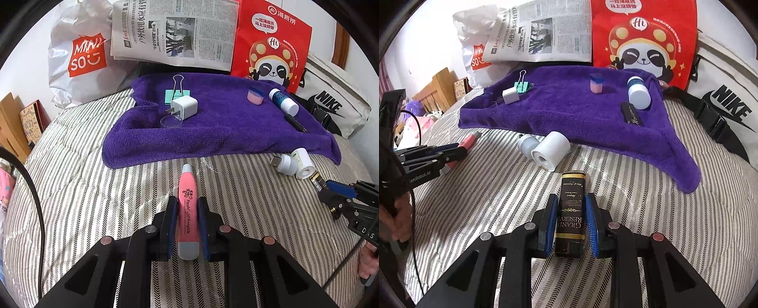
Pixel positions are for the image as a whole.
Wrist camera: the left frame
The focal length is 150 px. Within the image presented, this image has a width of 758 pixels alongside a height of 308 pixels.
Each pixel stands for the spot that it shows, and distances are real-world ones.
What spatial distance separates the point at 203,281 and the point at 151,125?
0.169 meters

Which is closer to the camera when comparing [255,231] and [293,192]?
[255,231]

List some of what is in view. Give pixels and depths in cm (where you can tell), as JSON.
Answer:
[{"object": "clear lid", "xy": [170, 122]}, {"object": "black stick", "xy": [295, 123], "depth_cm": 21.6}, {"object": "striped bedcover", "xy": [82, 180], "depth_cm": 13.7}, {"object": "white Miniso bag", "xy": [82, 54]}, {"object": "newspaper", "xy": [175, 31]}, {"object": "teal binder clip", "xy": [174, 96]}]

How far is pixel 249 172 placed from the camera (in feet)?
0.499

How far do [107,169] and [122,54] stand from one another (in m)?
0.176

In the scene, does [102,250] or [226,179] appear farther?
[226,179]

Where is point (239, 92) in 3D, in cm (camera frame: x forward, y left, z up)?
(28.4, -11.9, 16.3)

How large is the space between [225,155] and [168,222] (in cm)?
10.8

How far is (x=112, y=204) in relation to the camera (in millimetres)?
122

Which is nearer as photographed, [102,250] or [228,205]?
[102,250]

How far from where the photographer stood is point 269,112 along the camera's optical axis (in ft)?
0.796

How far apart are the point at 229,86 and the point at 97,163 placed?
29.6 cm

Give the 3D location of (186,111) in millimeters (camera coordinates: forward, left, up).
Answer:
(190, 1, 73)

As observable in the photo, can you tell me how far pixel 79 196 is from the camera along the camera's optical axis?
0.400 feet

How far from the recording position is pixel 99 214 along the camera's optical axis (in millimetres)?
114

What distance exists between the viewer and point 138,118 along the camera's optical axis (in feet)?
0.495

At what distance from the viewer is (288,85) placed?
11.76 inches

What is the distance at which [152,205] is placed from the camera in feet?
0.411
